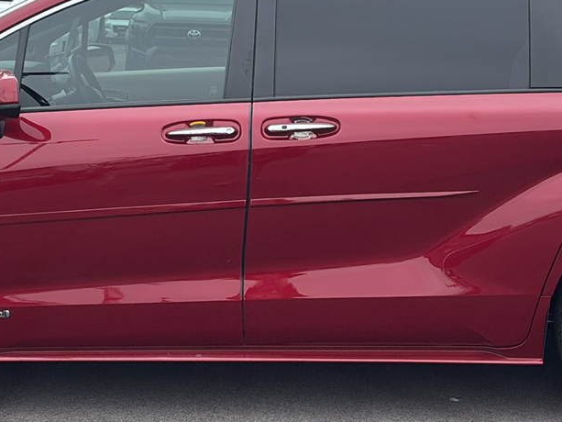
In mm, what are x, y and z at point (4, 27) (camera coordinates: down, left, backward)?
(-698, 1051, -4322)

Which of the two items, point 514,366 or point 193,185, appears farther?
point 514,366

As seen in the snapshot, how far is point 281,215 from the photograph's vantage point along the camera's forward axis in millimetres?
4185

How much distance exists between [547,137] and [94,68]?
1725 mm

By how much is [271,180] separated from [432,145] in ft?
1.95

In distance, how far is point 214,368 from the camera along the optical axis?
504 cm

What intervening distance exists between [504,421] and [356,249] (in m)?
0.89

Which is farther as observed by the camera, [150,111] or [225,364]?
[225,364]

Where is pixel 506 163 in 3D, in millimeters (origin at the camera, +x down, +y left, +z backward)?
(-174, -825, -4213)

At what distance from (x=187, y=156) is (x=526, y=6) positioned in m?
1.41

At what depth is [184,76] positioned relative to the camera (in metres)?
4.28

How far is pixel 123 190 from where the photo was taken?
4.15 m

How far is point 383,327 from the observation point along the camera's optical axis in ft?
14.1

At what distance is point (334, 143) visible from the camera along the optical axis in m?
4.14

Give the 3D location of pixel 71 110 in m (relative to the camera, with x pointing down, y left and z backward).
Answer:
(-0.37, 0.77, -4.23)

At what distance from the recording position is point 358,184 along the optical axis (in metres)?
4.17

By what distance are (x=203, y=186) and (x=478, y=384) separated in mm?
1547

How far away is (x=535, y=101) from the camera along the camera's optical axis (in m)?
4.25

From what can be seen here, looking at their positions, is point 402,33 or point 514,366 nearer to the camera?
point 402,33

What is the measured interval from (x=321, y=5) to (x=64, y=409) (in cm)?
183

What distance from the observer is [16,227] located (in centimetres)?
419
